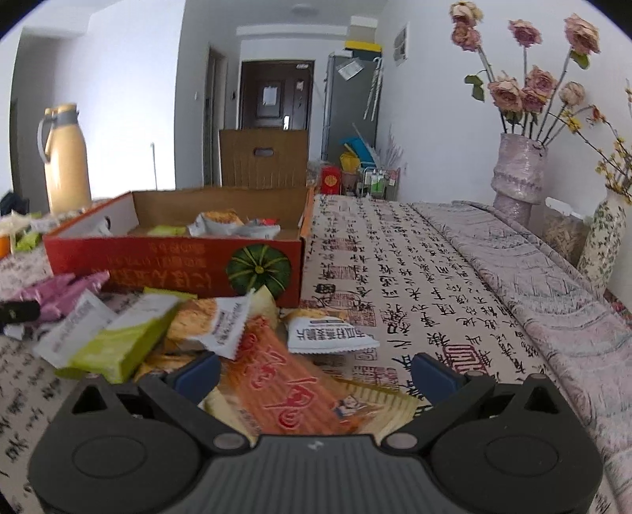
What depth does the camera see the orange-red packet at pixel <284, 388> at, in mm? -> Approximately 171 mm.
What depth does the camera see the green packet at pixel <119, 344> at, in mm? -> Approximately 161 mm.
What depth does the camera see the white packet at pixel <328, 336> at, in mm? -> Approximately 199 mm.
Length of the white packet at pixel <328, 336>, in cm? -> Approximately 5.7 cm.
